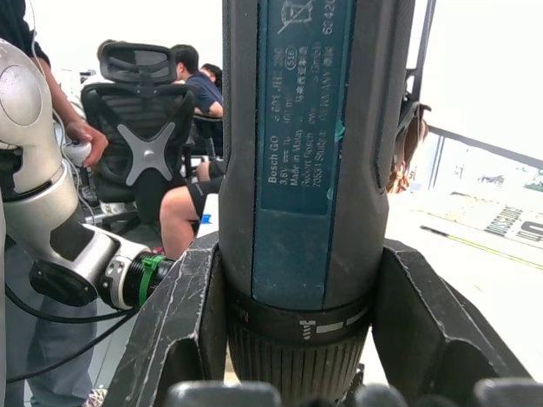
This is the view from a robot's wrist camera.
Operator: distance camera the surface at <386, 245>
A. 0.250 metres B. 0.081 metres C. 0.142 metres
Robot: B. 0.081 metres
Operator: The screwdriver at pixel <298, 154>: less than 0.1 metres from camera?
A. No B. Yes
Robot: B. Yes
